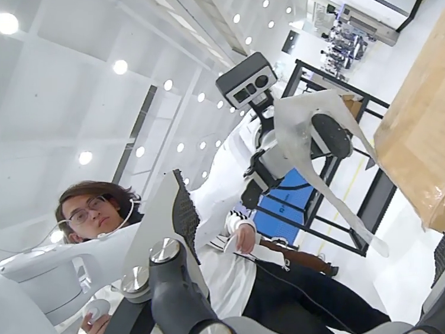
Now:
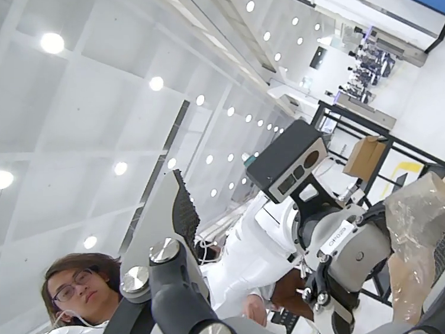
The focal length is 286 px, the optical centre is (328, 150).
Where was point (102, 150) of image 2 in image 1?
[64, 137]
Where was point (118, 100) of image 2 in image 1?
[79, 84]
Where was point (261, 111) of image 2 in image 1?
hidden
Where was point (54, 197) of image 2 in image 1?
[16, 189]
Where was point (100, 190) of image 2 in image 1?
[64, 180]
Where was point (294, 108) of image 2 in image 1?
hidden
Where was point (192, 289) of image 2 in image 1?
on the gripper
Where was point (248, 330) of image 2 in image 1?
on the gripper
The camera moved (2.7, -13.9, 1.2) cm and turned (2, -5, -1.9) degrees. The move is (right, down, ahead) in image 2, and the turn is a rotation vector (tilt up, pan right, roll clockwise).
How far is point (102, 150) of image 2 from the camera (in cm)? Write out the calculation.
In image 1: (64, 137)
Lens distortion: too large to triangulate
Depth by eye ≈ 384.5 cm
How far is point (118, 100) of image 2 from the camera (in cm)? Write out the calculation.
In image 1: (79, 84)
Lens distortion: too large to triangulate
Depth by eye ≈ 381.9 cm
